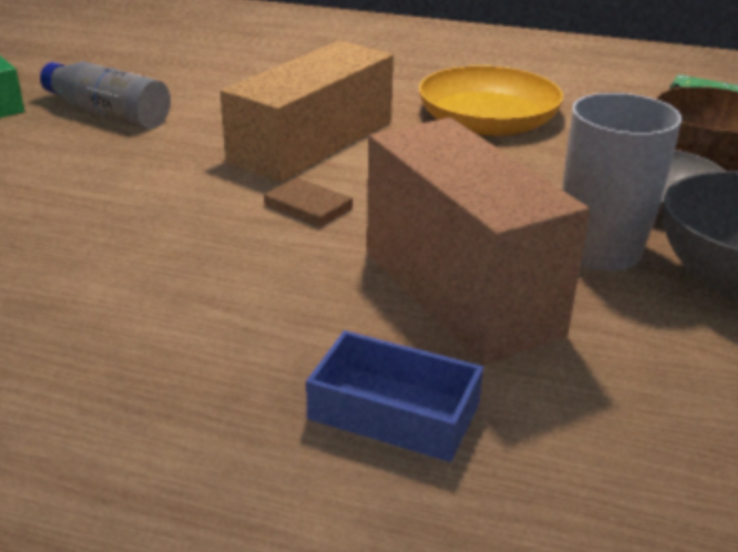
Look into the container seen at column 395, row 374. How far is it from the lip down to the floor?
2.5cm.
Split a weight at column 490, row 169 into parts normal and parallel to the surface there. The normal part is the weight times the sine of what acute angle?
90°.
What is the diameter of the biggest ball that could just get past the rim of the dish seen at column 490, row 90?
13.5cm.
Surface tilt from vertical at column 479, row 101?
90°.
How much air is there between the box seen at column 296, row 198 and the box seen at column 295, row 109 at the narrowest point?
1.6cm.
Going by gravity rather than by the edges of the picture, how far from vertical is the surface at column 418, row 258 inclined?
0°.
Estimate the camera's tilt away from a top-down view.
57°.
